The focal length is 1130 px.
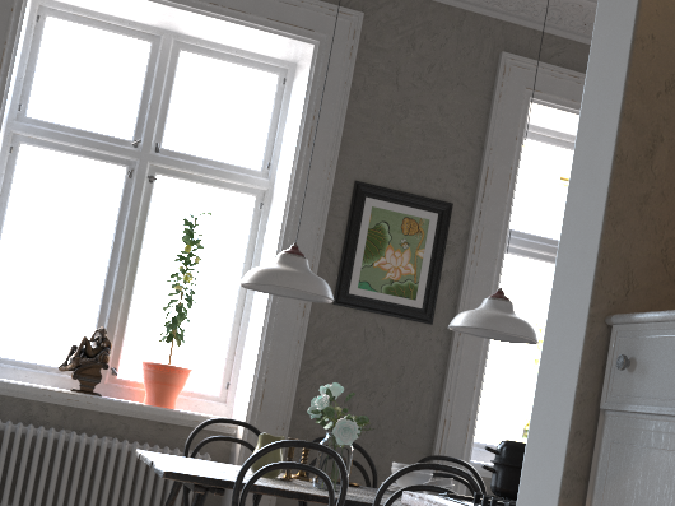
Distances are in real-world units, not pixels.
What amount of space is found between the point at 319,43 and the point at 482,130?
0.94m

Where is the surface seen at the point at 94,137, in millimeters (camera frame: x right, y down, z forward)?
(-1202, -572, 5622)

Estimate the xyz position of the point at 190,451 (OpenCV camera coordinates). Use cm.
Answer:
(-71, 96, 542)

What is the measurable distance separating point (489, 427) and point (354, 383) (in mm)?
4663

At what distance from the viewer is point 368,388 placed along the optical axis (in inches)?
216

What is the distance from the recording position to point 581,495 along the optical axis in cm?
206

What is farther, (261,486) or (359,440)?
(359,440)

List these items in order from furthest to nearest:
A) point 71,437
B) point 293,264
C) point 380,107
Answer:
point 380,107 → point 71,437 → point 293,264

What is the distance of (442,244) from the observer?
18.5ft

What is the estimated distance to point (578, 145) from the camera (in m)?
2.29

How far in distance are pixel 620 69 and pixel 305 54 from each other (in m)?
3.66

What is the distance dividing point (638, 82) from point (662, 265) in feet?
1.15

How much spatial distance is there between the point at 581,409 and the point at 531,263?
8143 millimetres

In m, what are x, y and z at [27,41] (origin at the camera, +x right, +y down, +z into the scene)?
(-1.51, -1.03, 5.55)

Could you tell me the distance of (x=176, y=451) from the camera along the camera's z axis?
532 cm

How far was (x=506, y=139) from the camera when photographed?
5.76 metres

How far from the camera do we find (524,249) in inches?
243

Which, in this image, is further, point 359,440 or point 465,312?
point 359,440

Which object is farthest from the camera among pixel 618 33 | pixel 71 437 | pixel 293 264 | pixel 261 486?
pixel 71 437

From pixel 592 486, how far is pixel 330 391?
2.40 meters

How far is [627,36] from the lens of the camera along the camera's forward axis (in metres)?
2.19

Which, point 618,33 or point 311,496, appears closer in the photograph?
point 618,33

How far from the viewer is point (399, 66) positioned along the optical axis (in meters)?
5.67
